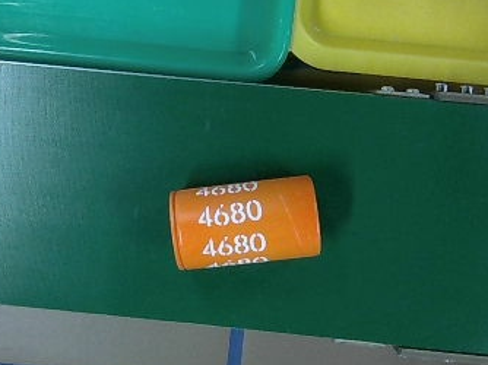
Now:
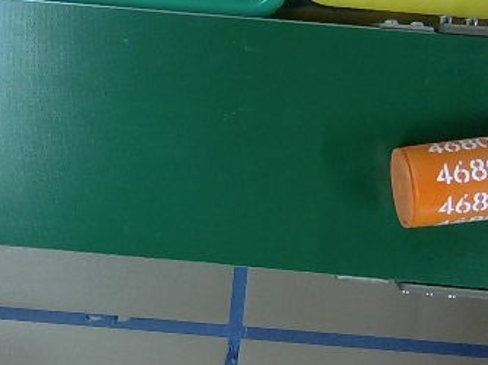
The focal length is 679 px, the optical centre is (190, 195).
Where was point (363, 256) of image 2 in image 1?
[360, 320]
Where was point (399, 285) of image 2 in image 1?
[397, 349]
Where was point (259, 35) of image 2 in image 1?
[257, 101]
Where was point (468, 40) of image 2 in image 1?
[461, 108]
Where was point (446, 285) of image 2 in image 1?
[445, 350]
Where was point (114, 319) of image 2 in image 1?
out of view
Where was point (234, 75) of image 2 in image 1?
[232, 139]
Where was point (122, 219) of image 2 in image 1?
[118, 281]
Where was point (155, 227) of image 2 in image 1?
[152, 289]
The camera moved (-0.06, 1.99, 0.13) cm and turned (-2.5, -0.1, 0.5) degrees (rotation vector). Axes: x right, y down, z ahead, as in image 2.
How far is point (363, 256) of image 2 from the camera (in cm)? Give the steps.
Same point in image 1: (360, 320)
Lens distortion: small
Without the rotation = (360, 320) rotated by (2.5, 0.1, -0.5) degrees = (361, 288)
Disparity in y = 288 - 256 = 32 px
Pixels from centre = 288 - 195 = 93 px
Depth = (focal length · move down - pixels from centre · move ahead) / disparity = (679 · 1.99 - 93 · 0.13) / 32 = (1351.21 - 12.09) / 32 = 1339.12 / 32 = 41.8 cm
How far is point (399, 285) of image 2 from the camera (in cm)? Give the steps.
Same point in image 1: (397, 349)
Lens distortion: small
Without the rotation = (397, 349) rotated by (2.5, 0.1, -0.5) degrees = (398, 316)
Disparity in y = 316 - 285 = 31 px
Pixels from centre = 316 - 195 = 121 px
Depth = (focal length · move down - pixels from centre · move ahead) / disparity = (679 · 1.99 - 121 · 0.13) / 31 = (1351.21 - 15.73) / 31 = 1335.48 / 31 = 43.1 cm
